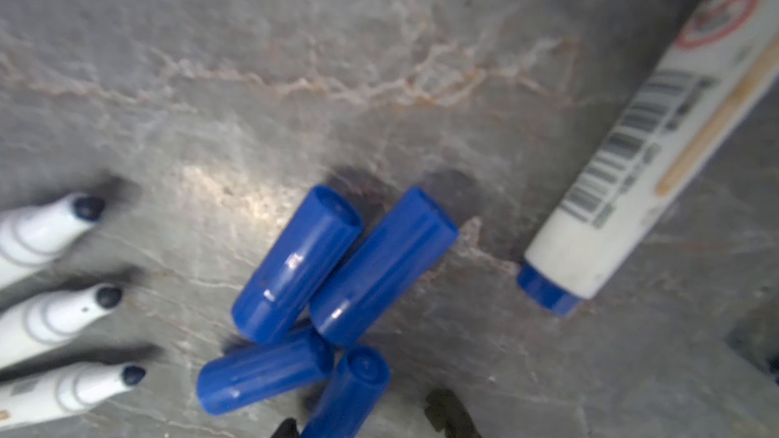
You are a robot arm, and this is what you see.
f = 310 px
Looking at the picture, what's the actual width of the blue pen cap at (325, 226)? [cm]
~1.2 cm
